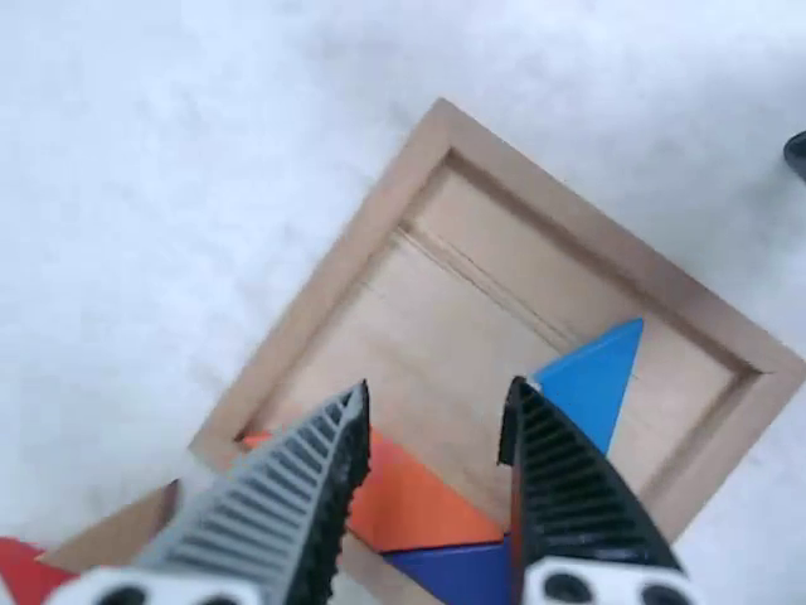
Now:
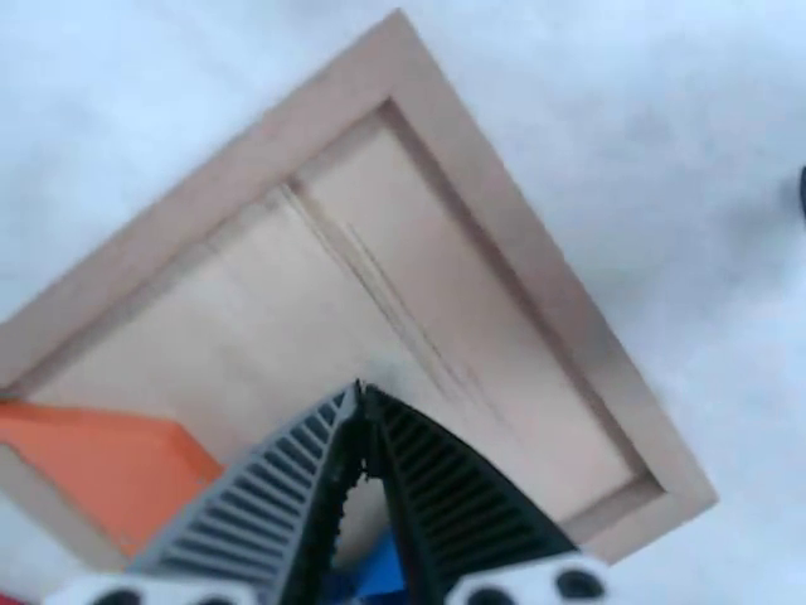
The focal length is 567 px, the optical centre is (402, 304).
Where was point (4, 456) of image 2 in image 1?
hidden
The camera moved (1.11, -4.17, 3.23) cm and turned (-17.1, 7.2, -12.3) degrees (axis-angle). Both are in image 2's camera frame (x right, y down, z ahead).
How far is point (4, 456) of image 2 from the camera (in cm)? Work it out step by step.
Match in image 1: hidden, so can't triangulate
Depth by eye: about 13.4 cm
